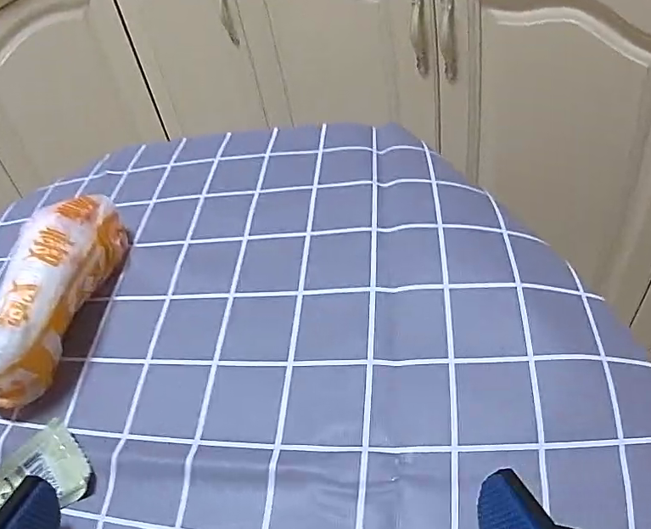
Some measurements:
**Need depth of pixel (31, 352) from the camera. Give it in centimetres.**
19.8cm

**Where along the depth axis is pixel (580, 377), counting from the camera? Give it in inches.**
7.4in

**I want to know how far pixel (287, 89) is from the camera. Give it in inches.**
38.5in

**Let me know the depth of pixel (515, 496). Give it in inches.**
3.9in

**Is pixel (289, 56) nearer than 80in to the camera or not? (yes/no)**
yes

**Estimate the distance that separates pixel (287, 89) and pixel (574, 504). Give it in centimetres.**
93.6cm

